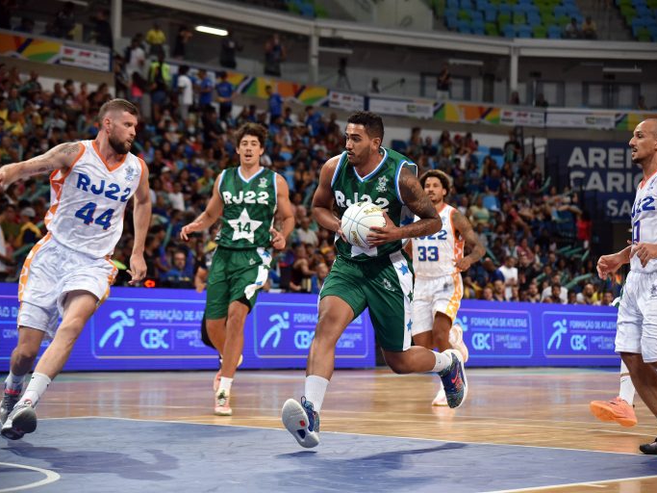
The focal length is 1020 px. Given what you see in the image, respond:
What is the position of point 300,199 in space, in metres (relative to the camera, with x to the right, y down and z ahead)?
(-0.63, -1.05, 22.79)

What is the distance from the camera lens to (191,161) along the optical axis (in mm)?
23066

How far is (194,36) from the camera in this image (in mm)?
32768

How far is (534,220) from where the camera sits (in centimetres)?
3014

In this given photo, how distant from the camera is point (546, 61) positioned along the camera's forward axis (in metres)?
39.7

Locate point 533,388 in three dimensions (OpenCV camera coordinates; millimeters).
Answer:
(2865, 1984, 14181)

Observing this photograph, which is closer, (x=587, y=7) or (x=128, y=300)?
(x=128, y=300)

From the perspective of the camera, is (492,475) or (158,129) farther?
(158,129)

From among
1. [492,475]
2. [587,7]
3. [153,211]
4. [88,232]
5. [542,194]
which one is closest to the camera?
[492,475]

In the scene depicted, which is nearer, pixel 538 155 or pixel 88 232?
pixel 88 232

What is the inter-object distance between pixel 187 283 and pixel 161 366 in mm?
1552

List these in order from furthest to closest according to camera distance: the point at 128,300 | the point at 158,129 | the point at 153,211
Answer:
the point at 158,129, the point at 153,211, the point at 128,300

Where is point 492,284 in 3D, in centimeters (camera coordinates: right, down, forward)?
(355, 82, 2201)

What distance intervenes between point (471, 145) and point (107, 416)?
26256 millimetres

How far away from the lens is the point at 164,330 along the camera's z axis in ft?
53.2

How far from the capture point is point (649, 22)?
3921cm

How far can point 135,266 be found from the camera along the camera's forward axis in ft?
24.6

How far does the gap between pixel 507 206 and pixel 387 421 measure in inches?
851

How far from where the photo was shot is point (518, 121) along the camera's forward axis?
37.0m

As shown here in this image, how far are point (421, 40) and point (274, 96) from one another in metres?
9.54

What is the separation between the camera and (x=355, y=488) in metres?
5.10

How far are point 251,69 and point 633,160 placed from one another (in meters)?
26.8

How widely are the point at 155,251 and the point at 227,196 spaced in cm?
782
